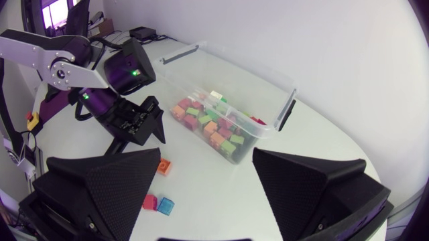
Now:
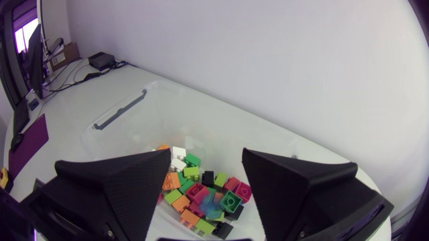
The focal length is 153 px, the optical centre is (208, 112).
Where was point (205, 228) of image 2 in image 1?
[228, 147]
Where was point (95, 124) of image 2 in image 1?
[163, 58]
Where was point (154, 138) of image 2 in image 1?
[196, 83]
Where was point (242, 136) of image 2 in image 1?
[262, 79]
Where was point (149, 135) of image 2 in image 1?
[193, 80]
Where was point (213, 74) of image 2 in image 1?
[243, 49]
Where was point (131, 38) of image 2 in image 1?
[174, 16]
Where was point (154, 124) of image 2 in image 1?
[198, 72]
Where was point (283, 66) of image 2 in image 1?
[297, 46]
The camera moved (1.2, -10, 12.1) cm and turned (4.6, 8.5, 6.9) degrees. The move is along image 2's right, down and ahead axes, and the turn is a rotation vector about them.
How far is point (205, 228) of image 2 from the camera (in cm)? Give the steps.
Match in image 1: (228, 147)
Lens distortion: too large to triangulate
Estimated depth ≈ 20.8 cm
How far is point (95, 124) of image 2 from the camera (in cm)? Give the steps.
Match in image 1: (163, 58)
Lens distortion: too large to triangulate
Estimated depth ≈ 19.1 cm
